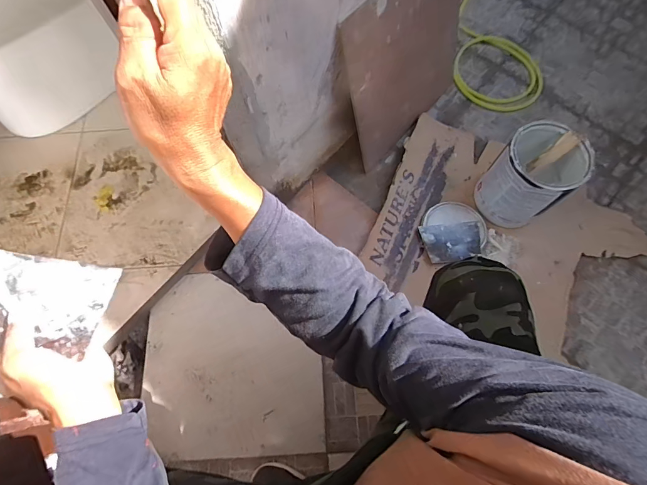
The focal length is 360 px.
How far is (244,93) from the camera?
1.804ft

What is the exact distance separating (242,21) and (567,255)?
37.90 inches

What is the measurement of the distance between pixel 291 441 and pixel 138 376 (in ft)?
1.272

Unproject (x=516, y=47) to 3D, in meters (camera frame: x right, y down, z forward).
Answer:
(0.631, -0.637, 1.162)

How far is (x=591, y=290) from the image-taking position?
3.063 ft

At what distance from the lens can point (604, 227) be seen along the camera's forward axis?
0.987 metres

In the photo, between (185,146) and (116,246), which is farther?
(116,246)

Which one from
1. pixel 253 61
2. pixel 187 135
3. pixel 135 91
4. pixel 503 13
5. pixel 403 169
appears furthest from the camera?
pixel 503 13

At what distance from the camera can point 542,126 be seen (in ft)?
2.698

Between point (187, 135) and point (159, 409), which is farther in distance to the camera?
point (159, 409)

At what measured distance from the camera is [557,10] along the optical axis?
4.374ft

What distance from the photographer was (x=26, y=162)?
101.7 centimetres

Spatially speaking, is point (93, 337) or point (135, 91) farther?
point (93, 337)

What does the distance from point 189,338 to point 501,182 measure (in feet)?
2.685

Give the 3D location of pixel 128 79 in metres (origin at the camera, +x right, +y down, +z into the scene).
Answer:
(-0.122, -0.102, 0.223)

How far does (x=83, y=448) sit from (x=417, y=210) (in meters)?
0.815

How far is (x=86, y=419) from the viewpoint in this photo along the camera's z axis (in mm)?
345

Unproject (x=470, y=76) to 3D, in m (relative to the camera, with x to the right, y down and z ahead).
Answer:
(0.467, -0.527, 1.132)

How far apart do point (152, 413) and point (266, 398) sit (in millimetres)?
248

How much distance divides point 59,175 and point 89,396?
88.3cm

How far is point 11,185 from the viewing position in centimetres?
98.7

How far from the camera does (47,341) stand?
0.362m

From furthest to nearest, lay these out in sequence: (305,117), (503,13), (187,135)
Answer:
(503,13)
(305,117)
(187,135)
